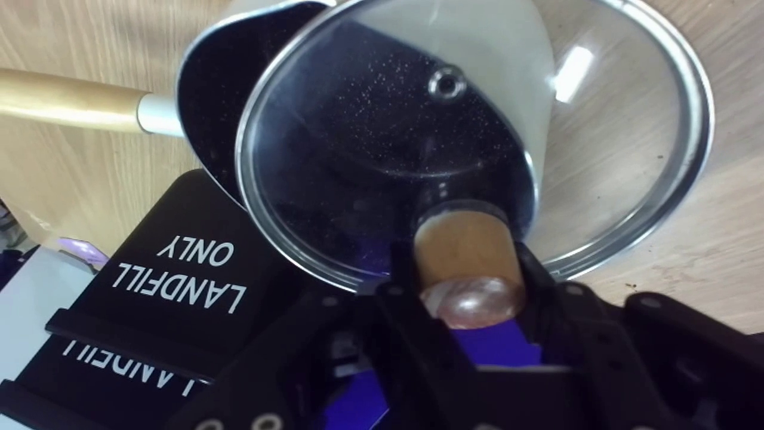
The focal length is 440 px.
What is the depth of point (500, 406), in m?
0.08
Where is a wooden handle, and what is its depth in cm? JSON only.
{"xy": [72, 101], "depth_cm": 22.9}
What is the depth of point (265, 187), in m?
0.17
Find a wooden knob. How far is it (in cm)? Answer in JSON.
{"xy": [468, 248], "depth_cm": 14.6}
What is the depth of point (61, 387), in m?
0.28
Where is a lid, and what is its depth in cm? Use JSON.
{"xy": [627, 149], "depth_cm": 23.1}
